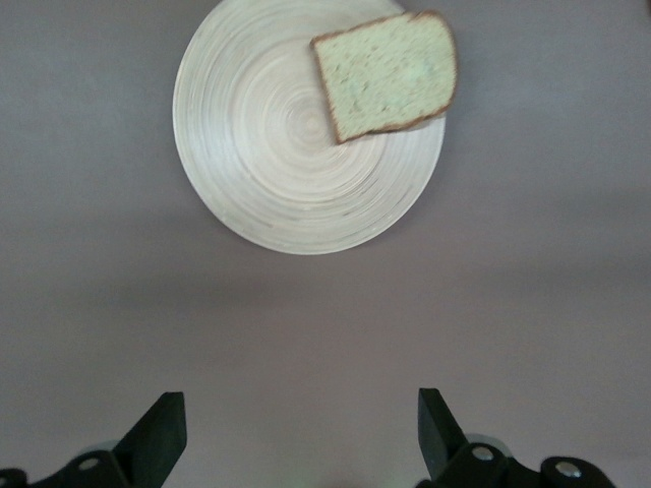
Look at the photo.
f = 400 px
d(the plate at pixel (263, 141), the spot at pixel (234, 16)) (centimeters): 13.4
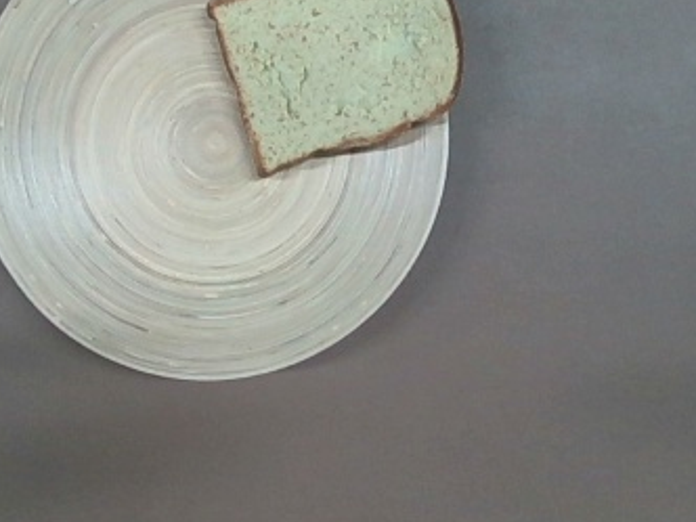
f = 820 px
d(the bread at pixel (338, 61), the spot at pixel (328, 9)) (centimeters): 3.2
